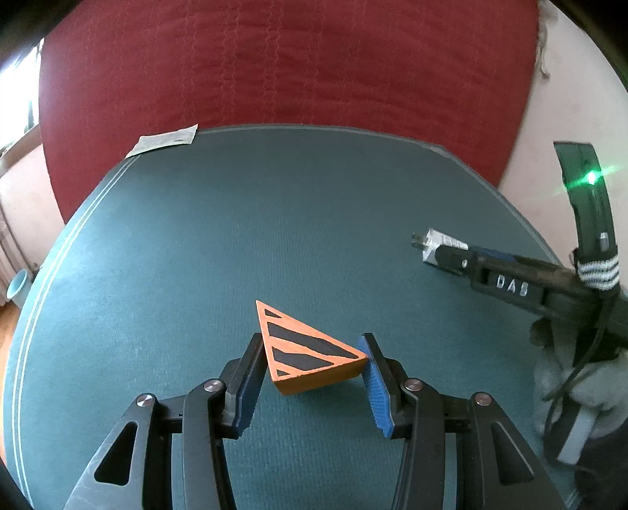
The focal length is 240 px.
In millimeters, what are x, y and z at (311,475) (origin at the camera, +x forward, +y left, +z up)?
(86, 1, -95)

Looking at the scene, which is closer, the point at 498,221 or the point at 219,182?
the point at 219,182

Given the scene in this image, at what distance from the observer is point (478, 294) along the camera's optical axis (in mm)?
178

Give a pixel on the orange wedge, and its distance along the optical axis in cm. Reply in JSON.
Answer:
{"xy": [310, 353], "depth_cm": 9.2}

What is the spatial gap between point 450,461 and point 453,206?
0.303 metres

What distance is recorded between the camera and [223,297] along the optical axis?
14.9cm

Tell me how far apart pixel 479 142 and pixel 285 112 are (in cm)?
68.7

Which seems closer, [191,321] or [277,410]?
[277,410]

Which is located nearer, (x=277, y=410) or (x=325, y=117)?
(x=277, y=410)

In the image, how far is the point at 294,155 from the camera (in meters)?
0.318

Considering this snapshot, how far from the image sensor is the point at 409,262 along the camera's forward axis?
19.3cm

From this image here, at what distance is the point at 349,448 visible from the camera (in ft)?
0.318

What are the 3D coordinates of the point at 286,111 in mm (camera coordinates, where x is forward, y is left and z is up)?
(482, 63, 388)

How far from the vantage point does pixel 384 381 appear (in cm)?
7.8

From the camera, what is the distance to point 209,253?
0.568 feet

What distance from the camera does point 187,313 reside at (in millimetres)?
137

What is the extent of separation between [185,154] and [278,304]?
314 mm

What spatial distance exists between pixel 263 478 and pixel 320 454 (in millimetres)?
30
